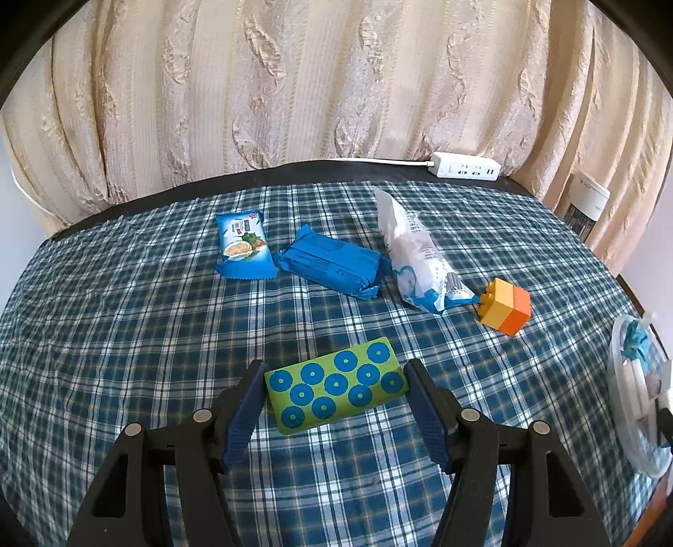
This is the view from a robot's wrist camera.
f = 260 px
quick q: point (x=457, y=351) under 14 cm from the cam?
nope
What is the Euclidean distance between point (x=457, y=351) and point (x=403, y=407)?
6.6 cm
Guess how far point (x=493, y=195) is from the lens.
40.2 cm
what is distance between point (x=500, y=237) and point (x=336, y=91)
32.7 cm
Need the closer of point (x=403, y=407) and point (x=500, y=237) to the camera.
point (x=403, y=407)
Which is closer: point (x=368, y=490), point (x=359, y=274)?
point (x=368, y=490)
